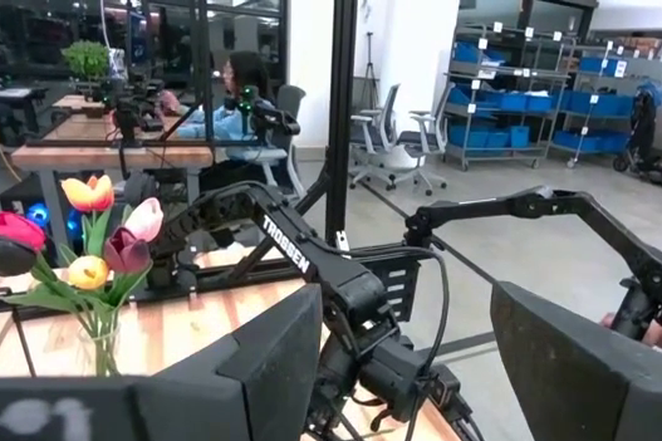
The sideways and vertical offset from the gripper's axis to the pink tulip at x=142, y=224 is 24.4 centimeters left and 7.9 centimeters down.
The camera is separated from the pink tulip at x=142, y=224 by 40.9 centimeters.
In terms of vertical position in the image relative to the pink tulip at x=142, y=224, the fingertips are further down.
